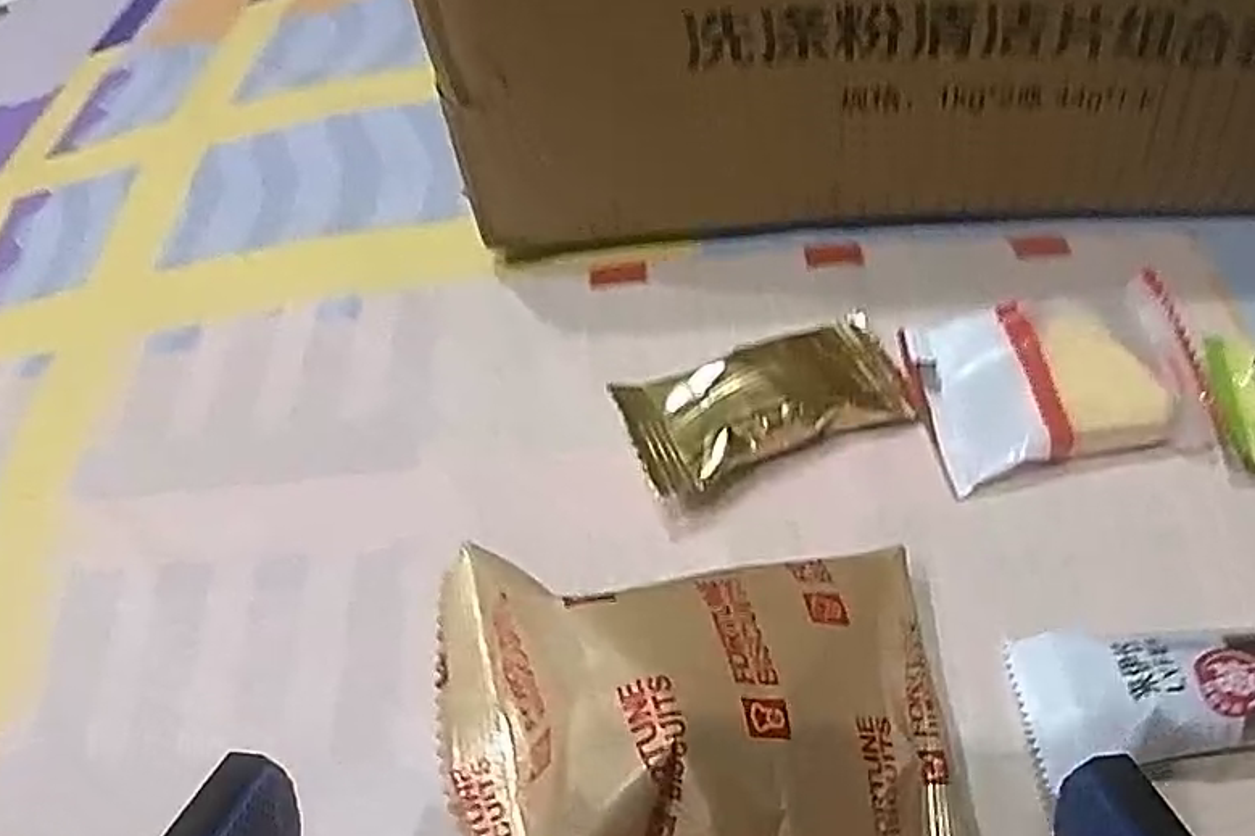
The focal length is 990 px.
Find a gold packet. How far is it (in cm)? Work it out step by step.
Pixel: (754, 403)
Endpoints: (747, 345), (781, 456)
Size in pixels = sqrt((781 - 747)^2 + (456 - 345)^2) = 116 px
True size ≈ 2.3 cm
Distance from the camera = focal length * true size / size in pixels = 990 * 2.3 / 116 = 19.6 cm
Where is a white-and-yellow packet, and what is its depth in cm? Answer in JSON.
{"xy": [1044, 395], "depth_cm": 17.9}
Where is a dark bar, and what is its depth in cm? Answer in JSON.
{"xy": [1254, 685], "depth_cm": 13.3}
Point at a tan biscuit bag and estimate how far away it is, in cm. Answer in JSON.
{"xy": [706, 749], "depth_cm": 11.8}
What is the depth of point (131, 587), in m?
0.188
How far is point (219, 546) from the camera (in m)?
0.192
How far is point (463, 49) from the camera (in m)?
0.179
